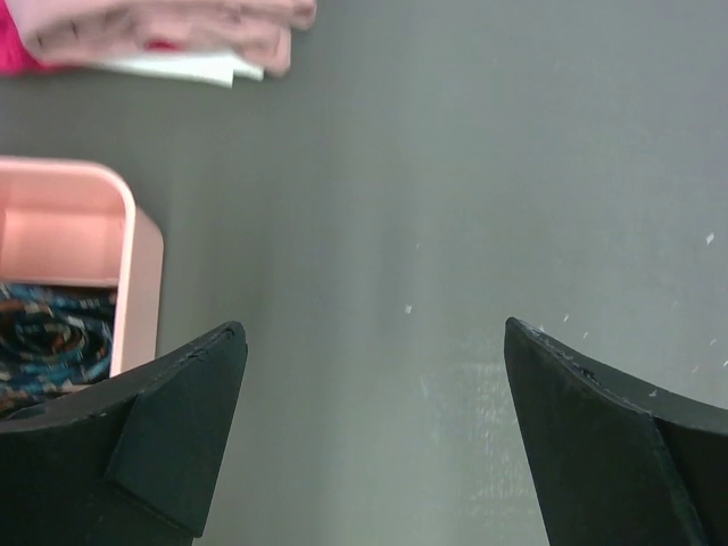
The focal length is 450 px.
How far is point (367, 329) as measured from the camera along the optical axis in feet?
1.107

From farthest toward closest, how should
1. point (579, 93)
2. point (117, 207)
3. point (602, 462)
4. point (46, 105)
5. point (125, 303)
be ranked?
point (579, 93) → point (46, 105) → point (117, 207) → point (125, 303) → point (602, 462)

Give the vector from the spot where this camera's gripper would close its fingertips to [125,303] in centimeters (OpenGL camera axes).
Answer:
(-13.5, 0.3, -9.4)

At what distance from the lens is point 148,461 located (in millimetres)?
86

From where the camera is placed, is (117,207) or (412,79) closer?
(117,207)

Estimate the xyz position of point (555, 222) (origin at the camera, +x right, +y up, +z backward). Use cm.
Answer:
(15.4, 4.3, -36.8)

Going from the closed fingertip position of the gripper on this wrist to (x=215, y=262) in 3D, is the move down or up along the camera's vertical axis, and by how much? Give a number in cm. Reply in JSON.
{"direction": "up", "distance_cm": 2.8}

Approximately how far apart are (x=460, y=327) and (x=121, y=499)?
0.960ft

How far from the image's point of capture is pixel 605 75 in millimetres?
391

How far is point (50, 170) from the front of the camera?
0.246m

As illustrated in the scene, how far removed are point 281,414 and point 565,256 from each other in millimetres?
258

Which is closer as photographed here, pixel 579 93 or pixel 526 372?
pixel 526 372

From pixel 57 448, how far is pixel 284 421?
273 mm

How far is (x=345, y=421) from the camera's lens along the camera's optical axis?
1.073 feet

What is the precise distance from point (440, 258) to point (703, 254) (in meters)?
0.236

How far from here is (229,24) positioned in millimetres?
307

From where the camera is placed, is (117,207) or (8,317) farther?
(117,207)

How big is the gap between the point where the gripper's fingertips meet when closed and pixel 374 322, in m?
0.190

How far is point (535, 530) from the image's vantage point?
33.5 centimetres

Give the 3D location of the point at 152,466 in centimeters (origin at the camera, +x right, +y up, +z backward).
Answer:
(-4.3, -3.9, -8.8)

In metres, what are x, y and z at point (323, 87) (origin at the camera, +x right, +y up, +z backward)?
(-0.037, 0.150, -0.356)

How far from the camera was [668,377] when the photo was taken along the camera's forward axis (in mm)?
364

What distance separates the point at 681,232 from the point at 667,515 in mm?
394

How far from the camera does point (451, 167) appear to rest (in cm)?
36.2

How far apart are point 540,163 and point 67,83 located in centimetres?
37.8

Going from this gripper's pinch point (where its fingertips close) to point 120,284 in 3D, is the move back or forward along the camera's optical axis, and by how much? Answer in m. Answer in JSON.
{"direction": "forward", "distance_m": 0.094}

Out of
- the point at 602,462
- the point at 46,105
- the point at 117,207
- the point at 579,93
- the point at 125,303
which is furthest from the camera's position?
the point at 579,93
